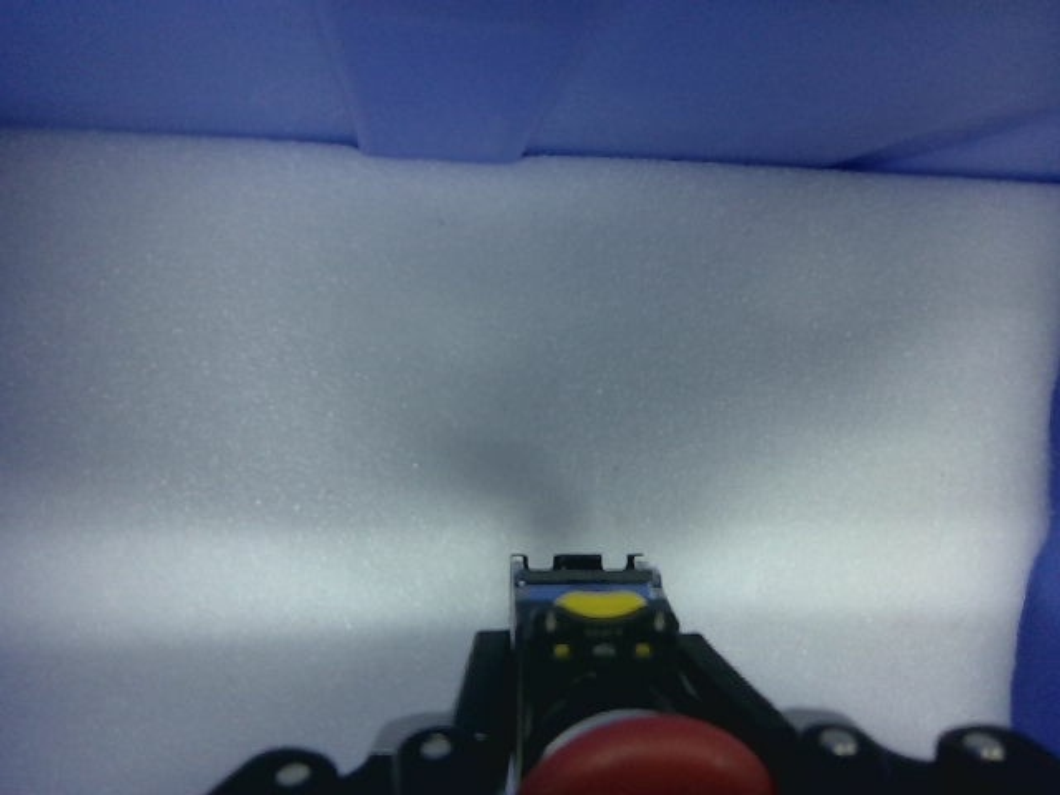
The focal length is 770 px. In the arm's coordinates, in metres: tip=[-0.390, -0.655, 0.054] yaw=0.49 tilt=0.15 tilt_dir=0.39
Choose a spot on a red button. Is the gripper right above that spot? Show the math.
Red button: at (640, 754)
Going straight down, the gripper lands at: (569, 632)
Offset right in the picture ≈ -0.006 m (measured parallel to the ground, though from here the point appears right of the landing spot)
Offset up in the picture ≈ 0.018 m (measured parallel to the ground, though from here the point appears below the landing spot)
Picture right, in the arm's axes = (cos(yaw), sin(yaw)) = (cos(0.49), sin(0.49)) = (0.882, 0.471)
Picture up, in the arm's axes = (-sin(yaw), cos(yaw)) = (-0.471, 0.882)
Move = offset right × picture right + offset up × picture up = -0.006 × (0.882, 0.471) + 0.018 × (-0.471, 0.882) = (-0.014, 0.013) m
New position = tip + move = (-0.390, -0.655) + (-0.014, 0.013) = (-0.404, -0.642) m
Length of the move = √((-0.014)² + 0.013²) = 0.019 m
Lined up (within 0.02 m)? 0.019 < 0.02, so yes
